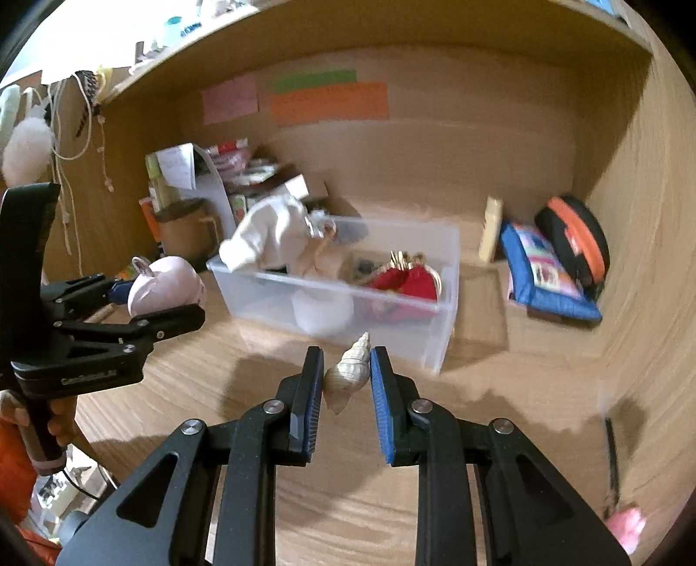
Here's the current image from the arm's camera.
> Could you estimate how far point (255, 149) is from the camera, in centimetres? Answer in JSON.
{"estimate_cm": 45.2}
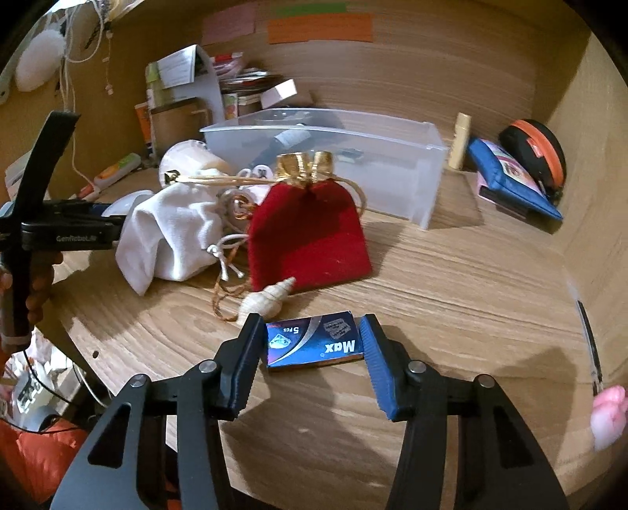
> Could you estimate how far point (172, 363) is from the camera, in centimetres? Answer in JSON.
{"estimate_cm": 10.9}
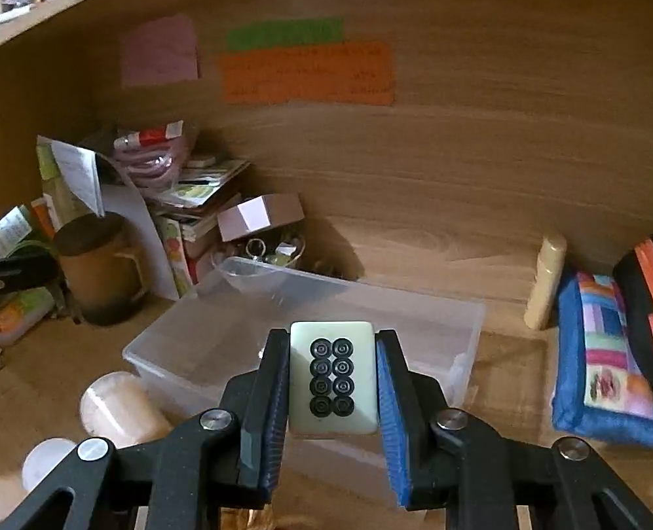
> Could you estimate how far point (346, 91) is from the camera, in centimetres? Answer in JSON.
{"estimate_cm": 38.5}
